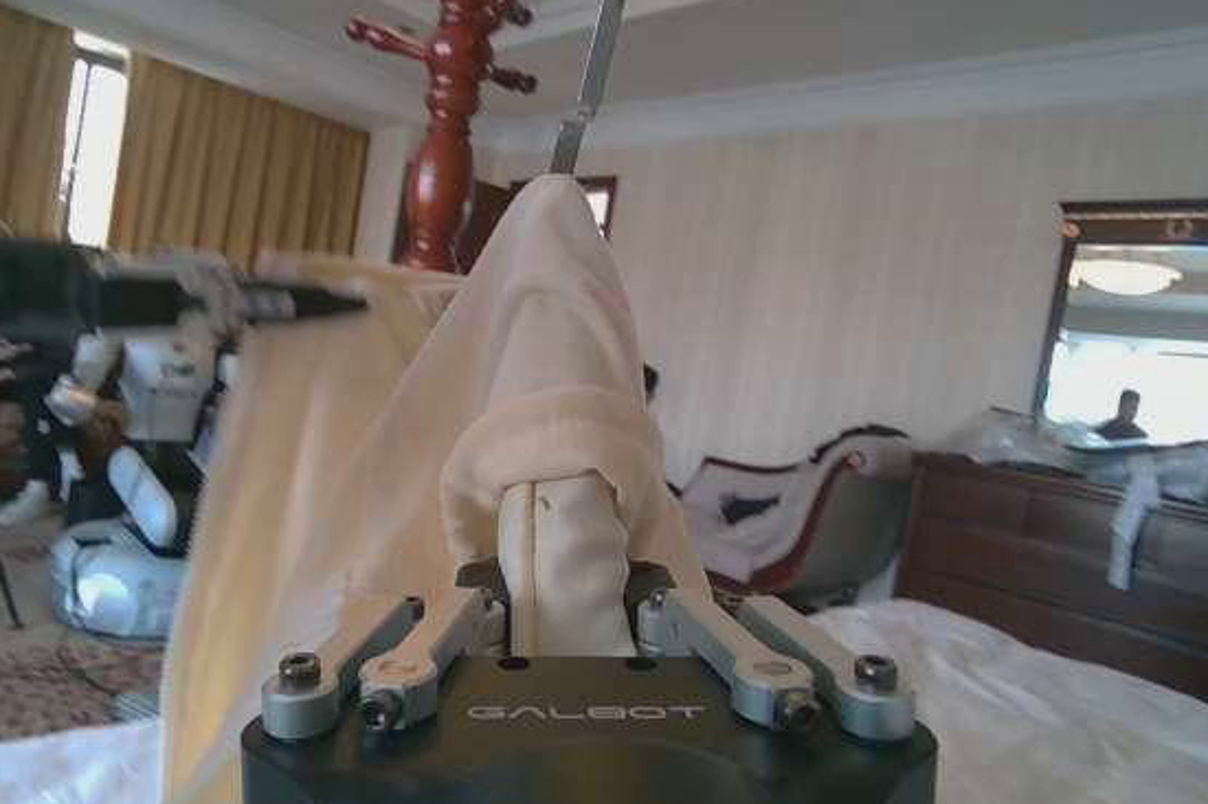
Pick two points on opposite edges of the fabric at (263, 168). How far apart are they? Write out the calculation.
True span ≈ 155.1 cm
Edges: (122, 151), (361, 181)
Apparent span = √((361 − 122)² + (181 − 151)²) = 241 px
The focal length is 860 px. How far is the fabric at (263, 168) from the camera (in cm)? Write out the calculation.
Depth = focal length × true span ÷ apparent span = 860 × 155.1 ÷ 241 = 553.5 cm
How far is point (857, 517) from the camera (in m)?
3.232
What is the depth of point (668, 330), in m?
4.649
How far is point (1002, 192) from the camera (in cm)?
345.4
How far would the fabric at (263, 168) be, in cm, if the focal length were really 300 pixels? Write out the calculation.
Depth = focal length × true span ÷ apparent span = 300 × 155.1 ÷ 241 = 193.1 cm
